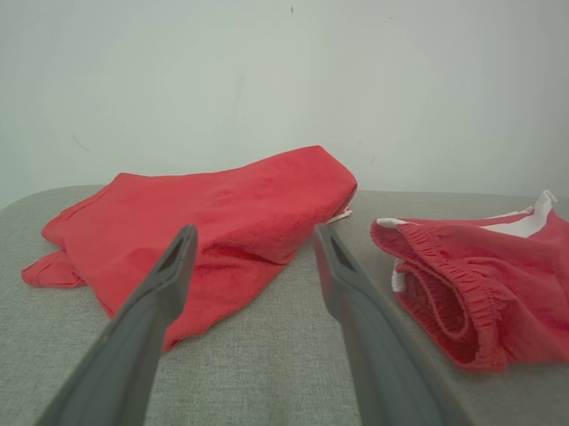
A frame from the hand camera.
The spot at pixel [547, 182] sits 66.9 cm from the camera.
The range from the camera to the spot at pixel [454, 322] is 20.1 cm.
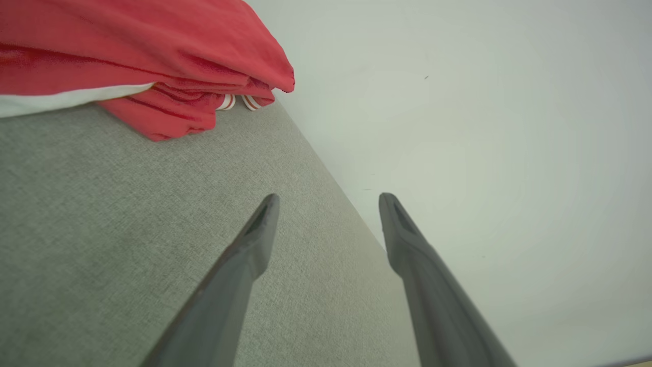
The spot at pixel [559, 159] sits 59.0 cm from the camera.
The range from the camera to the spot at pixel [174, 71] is 16.5 cm.
